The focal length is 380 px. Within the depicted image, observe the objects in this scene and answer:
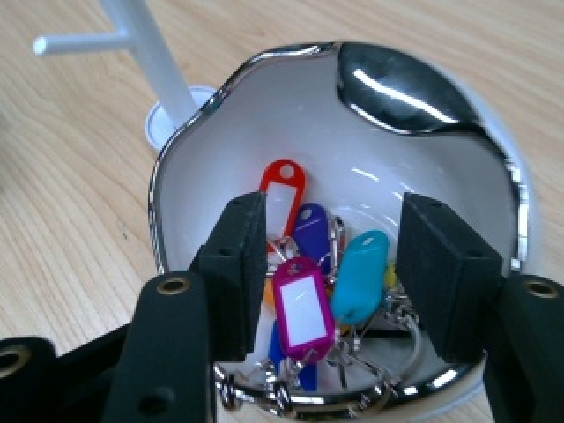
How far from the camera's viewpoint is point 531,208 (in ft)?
0.326

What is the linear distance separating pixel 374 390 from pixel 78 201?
23.4cm

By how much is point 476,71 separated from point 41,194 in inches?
12.14

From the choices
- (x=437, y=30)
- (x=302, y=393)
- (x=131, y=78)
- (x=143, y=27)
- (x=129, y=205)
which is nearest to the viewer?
(x=302, y=393)

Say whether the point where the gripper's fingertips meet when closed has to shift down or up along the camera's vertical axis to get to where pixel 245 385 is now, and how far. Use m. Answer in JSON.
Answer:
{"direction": "down", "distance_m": 0.047}

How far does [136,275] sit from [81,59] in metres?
0.213

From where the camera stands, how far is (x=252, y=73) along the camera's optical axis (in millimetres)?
145

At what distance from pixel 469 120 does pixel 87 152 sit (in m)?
0.262

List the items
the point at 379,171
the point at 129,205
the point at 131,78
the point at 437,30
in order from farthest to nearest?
the point at 131,78 > the point at 437,30 > the point at 129,205 > the point at 379,171

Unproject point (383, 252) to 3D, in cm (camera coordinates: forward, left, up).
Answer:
(15.5, -4.2, -1.7)

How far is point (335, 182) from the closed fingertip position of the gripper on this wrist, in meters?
0.074

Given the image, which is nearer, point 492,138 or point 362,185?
point 492,138

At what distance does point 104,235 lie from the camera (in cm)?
24.5

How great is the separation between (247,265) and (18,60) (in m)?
0.375

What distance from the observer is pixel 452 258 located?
2.92 inches

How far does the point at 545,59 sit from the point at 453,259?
0.251 m

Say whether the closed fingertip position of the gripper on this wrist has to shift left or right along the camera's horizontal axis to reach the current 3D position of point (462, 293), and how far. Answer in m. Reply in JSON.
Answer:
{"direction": "right", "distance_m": 0.021}

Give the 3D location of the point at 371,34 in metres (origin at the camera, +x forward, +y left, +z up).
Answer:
(0.285, -0.067, 0.134)

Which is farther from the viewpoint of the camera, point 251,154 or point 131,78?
point 131,78

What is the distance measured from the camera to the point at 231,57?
300 mm

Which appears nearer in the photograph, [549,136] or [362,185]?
[362,185]

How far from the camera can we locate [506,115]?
0.232m

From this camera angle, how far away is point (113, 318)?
219mm

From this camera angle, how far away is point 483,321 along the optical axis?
0.243 feet

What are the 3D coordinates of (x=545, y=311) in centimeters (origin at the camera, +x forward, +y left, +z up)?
(6.1, -4.4, -1.7)

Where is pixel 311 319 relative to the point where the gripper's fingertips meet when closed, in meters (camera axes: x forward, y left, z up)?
(0.020, 0.005, -0.031)

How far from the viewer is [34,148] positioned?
291 millimetres
